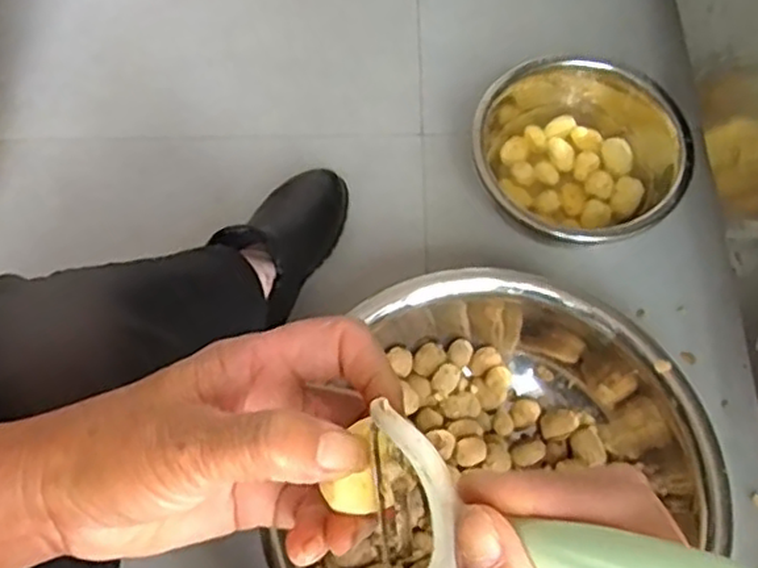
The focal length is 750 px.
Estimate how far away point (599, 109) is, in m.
0.783
